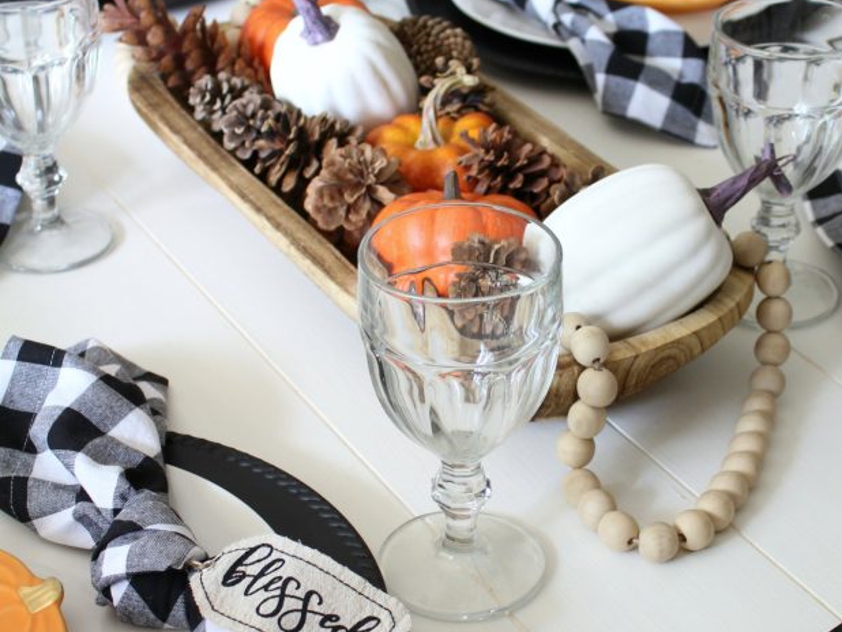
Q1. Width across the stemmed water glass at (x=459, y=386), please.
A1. The true width of the stemmed water glass at (x=459, y=386) is 3.0 in.

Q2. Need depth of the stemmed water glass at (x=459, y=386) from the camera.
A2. From the viewpoint of this photo, the stemmed water glass at (x=459, y=386) is 36.7 in away.

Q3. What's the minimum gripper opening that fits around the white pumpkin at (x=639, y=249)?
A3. The physical width of the white pumpkin at (x=639, y=249) comes out to 3.1 in.

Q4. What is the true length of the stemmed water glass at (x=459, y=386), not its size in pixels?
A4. Physically, the stemmed water glass at (x=459, y=386) is about 7.1 in in length.

